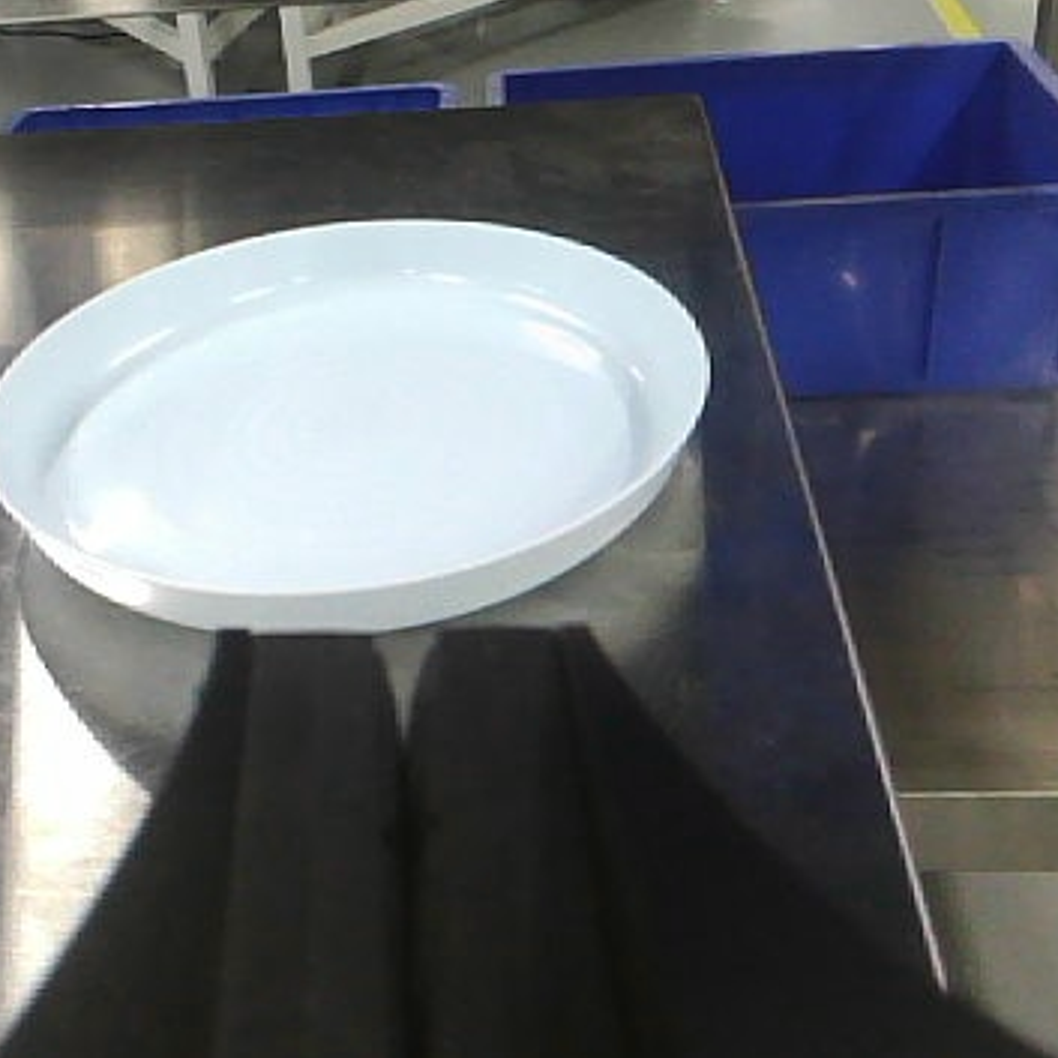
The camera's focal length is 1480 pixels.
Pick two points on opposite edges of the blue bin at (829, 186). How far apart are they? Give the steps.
Physical size ≈ 29.5 cm
Edges: (823, 52), (839, 393)
Size in the image = sqrt((839 - 823)^2 + (393 - 52)^2) = 341 px
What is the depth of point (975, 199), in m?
1.082
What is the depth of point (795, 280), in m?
1.132
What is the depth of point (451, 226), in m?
0.457
